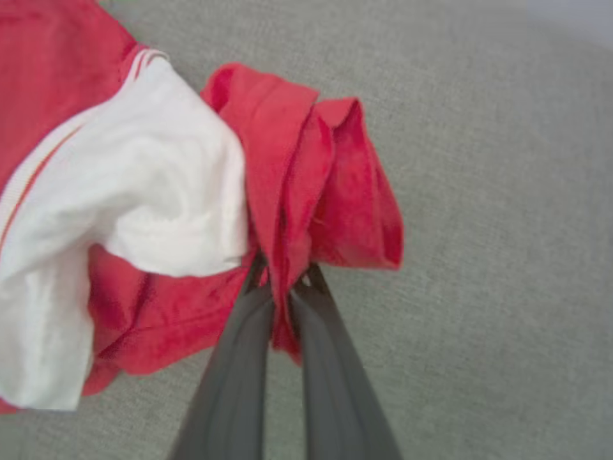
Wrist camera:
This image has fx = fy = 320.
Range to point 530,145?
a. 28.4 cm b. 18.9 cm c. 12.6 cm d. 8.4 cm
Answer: b.
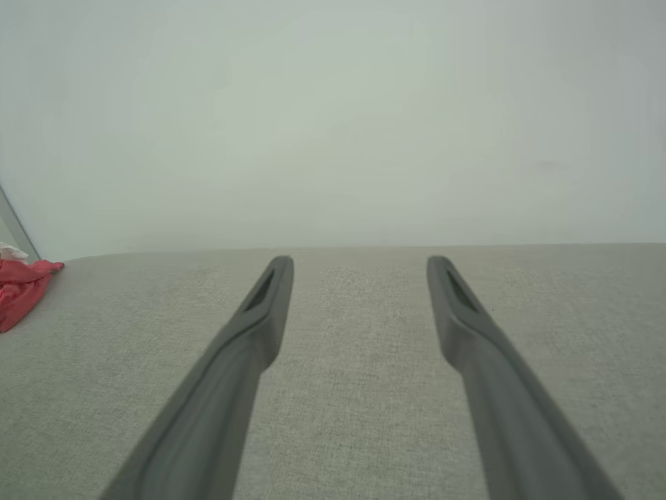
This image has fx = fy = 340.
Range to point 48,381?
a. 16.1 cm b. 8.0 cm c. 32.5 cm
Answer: c.
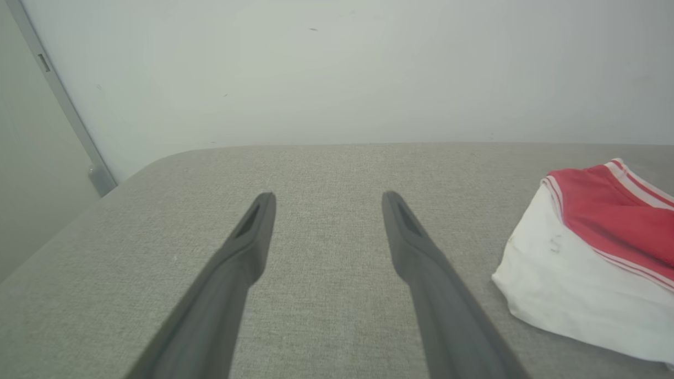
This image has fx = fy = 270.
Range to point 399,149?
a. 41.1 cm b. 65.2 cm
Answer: a.
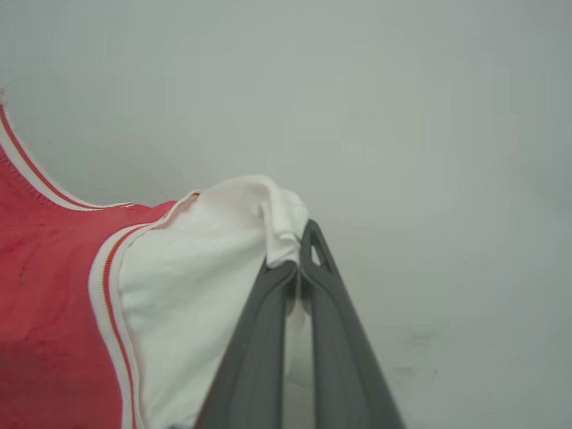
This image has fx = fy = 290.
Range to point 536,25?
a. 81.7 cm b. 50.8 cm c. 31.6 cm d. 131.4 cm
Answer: c.
